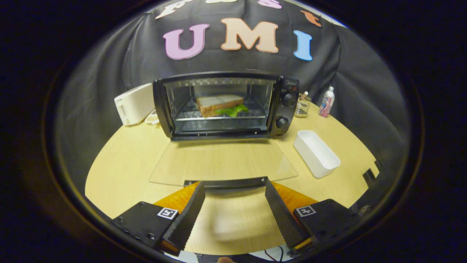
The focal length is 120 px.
estimated depth of the surface at 226,211	17.1 centimetres
the toaster oven at 226,105 observed depth	29.5 centimetres
the surface at 271,192 observed depth	11.7 centimetres
